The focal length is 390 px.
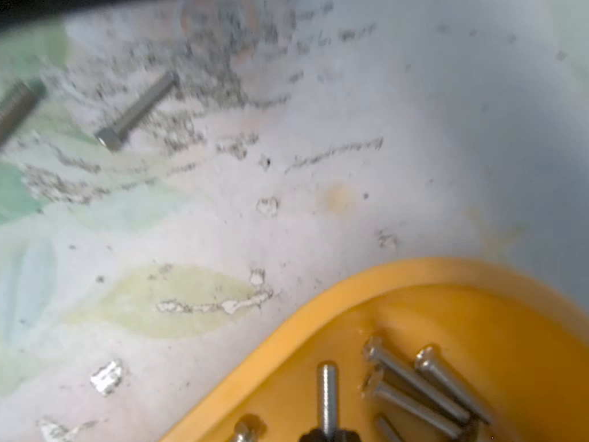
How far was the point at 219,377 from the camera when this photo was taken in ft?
0.451

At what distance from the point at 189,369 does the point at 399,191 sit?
9.9 centimetres

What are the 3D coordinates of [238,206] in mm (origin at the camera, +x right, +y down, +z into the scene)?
(-21, -5, 147)

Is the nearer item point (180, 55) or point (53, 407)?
point (53, 407)

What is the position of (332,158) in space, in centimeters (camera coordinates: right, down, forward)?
(1.5, -2.3, 15.1)

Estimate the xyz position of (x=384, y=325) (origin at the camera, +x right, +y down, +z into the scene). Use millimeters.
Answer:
(33, 35, 136)

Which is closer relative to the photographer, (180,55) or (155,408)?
(155,408)

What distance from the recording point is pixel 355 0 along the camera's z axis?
0.161 meters

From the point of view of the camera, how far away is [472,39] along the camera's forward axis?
0.160 metres

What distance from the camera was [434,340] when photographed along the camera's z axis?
0.135 meters

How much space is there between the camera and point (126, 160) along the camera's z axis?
5.88 inches

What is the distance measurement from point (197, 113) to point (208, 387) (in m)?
0.095

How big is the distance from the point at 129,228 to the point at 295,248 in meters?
0.061

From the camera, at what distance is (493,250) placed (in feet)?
0.481

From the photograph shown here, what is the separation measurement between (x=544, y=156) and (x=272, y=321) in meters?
0.126

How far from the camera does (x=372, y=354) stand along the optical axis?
0.433 feet

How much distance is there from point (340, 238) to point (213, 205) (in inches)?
1.93

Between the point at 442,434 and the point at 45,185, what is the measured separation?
0.544 ft

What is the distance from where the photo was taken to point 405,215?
5.83 inches

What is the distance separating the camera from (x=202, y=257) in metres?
0.144
